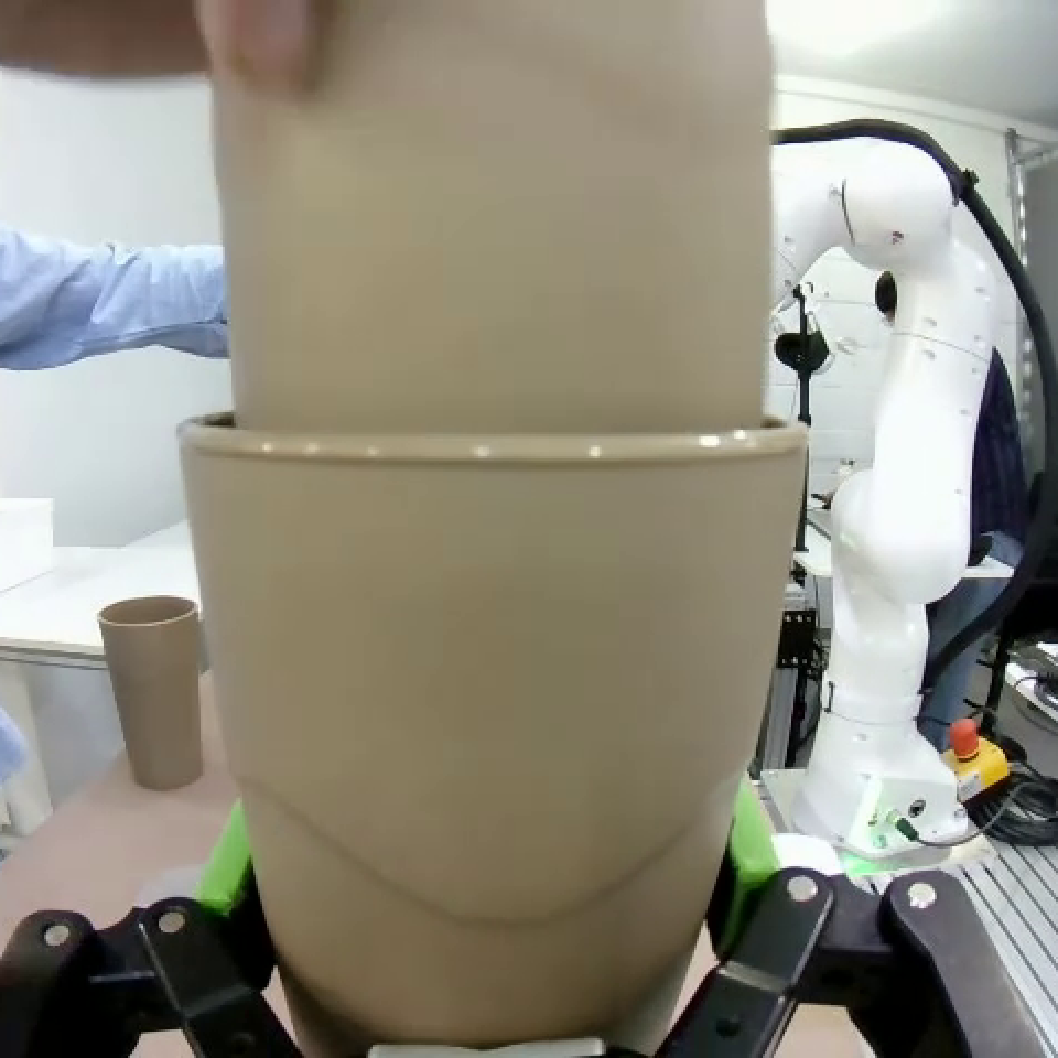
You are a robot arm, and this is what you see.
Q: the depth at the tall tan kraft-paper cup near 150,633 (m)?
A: 0.628 m.
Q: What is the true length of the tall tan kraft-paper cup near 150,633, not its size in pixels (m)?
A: 0.172 m.
